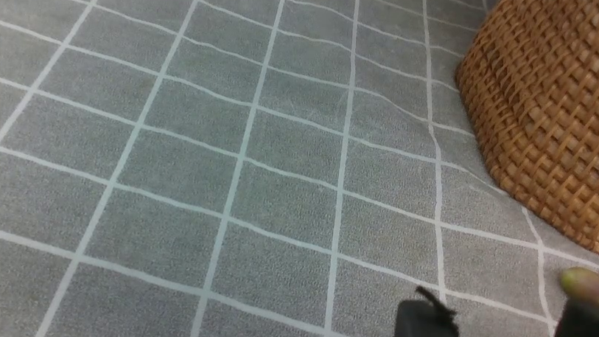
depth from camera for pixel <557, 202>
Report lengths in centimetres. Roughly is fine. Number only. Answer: 32
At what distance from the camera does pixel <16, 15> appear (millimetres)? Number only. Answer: 296
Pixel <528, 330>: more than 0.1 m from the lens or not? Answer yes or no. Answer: yes
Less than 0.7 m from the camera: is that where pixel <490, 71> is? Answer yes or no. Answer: yes
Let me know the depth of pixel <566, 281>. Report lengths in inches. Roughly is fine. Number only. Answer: 12
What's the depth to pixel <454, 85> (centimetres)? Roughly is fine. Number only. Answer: 39
